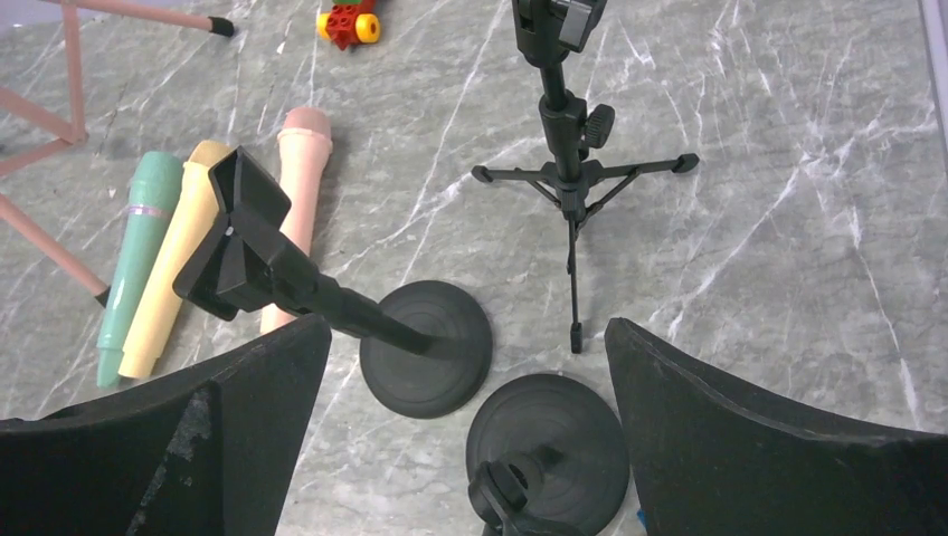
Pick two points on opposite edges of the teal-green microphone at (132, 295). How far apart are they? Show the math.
Real size ≈ 23.0 cm
Edges: (114, 384), (163, 152)
Apparent size = sqrt((163 - 114)^2 + (384 - 152)^2) = 237 px
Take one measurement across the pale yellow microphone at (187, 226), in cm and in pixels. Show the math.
Real size ≈ 23.2 cm
Edges: (138, 377), (215, 142)
Apparent size = sqrt((215 - 138)^2 + (377 - 142)^2) = 247 px
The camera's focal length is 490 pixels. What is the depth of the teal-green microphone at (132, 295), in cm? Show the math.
Distance from the camera = focal length * real size / apparent size = 490 * 23.0 / 237 = 47.6 cm
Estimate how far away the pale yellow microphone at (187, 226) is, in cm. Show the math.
Distance from the camera = focal length * real size / apparent size = 490 * 23.2 / 247 = 46.0 cm
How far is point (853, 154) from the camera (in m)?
0.359
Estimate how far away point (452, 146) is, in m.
0.450
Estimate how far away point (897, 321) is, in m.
0.320
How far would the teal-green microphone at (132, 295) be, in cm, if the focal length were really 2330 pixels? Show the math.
Distance from the camera = focal length * real size / apparent size = 2330 * 23.0 / 237 = 226.1 cm
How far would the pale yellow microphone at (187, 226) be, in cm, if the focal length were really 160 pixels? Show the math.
Distance from the camera = focal length * real size / apparent size = 160 * 23.2 / 247 = 15.0 cm
